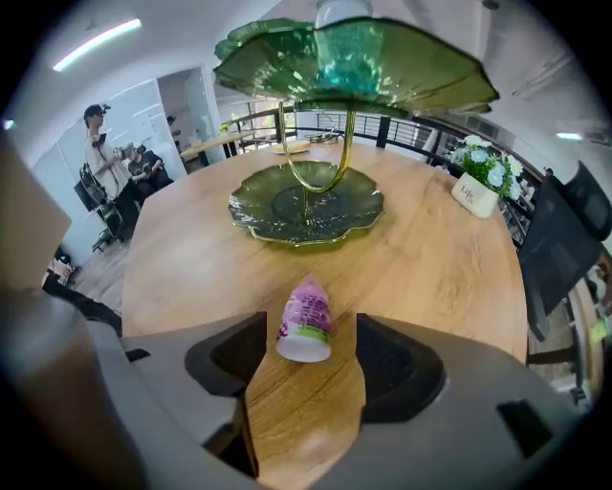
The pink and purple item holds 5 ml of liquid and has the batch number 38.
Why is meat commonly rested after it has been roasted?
Resting allows the meat to retain more of its juices when it is carved.
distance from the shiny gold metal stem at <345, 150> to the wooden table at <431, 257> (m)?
0.179
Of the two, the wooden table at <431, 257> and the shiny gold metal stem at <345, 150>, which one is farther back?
wooden table
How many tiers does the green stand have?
The green stand has two tiers.
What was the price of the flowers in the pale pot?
The photo cannot tell me that.
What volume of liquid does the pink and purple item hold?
It holds 5 ml.
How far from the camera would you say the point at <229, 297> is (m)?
0.143
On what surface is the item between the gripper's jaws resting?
It is resting on a wooden tabletop.
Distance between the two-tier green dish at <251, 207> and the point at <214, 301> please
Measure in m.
0.147
